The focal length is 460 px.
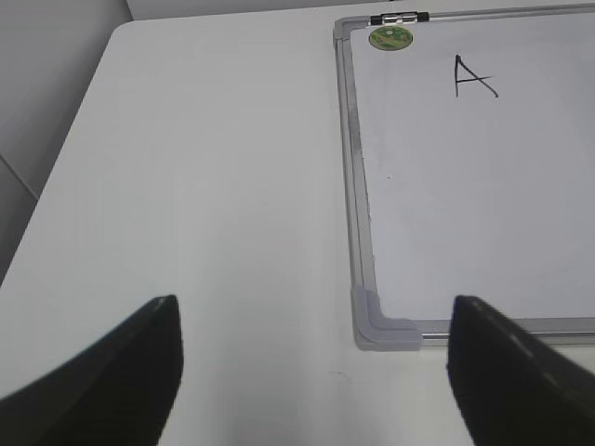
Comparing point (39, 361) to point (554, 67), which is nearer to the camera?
point (39, 361)

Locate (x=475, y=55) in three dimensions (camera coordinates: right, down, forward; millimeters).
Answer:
(212, -182, 549)

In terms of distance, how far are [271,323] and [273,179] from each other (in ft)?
0.502

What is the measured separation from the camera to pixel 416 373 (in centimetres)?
32.9

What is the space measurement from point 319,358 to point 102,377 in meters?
0.278

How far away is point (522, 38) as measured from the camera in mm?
562

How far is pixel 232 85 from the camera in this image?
0.558 meters

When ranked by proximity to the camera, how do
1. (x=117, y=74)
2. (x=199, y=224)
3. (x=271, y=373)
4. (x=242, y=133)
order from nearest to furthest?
(x=271, y=373)
(x=199, y=224)
(x=242, y=133)
(x=117, y=74)

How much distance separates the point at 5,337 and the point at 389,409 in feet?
0.992

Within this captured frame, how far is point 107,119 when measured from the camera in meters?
0.531

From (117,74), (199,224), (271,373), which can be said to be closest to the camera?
(271,373)

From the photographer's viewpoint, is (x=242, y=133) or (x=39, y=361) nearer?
(x=39, y=361)

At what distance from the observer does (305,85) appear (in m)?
0.548

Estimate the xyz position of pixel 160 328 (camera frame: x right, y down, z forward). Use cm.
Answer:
(-3.1, 2.7, 10.5)

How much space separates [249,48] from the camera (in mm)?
604

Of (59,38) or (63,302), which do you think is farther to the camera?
(59,38)

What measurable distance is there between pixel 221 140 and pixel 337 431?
311 millimetres

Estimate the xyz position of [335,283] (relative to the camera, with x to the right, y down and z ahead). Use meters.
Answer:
(0.031, 0.063, 0.379)

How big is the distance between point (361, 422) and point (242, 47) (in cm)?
47.7

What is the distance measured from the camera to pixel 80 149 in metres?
0.503

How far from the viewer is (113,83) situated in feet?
1.887

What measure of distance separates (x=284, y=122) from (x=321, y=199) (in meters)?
0.119

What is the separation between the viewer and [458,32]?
1.903 feet
